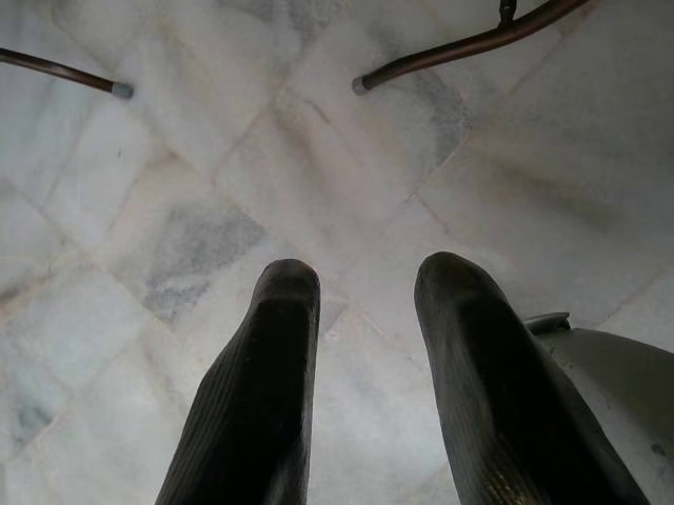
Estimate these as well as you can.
the pale tiled floor located at column 212, row 158 depth: 74 cm
the point at column 47, row 28 depth from viewpoint: 83 cm
the point at column 405, row 432 depth (from camera): 68 cm
lens-to-point at column 46, row 194 distance: 83 cm
depth of the point at column 602, row 127: 61 cm
range to the point at column 187, row 322: 76 cm
the point at column 62, row 480 to the point at column 187, row 322 straight line: 42 cm
